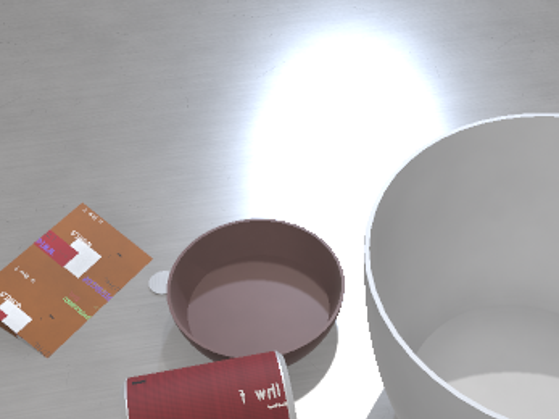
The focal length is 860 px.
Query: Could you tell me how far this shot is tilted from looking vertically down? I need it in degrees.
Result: 43
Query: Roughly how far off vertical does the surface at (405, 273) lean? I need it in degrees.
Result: 13
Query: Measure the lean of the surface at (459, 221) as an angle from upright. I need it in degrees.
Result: 11
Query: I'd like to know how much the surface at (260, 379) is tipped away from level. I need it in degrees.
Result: 0
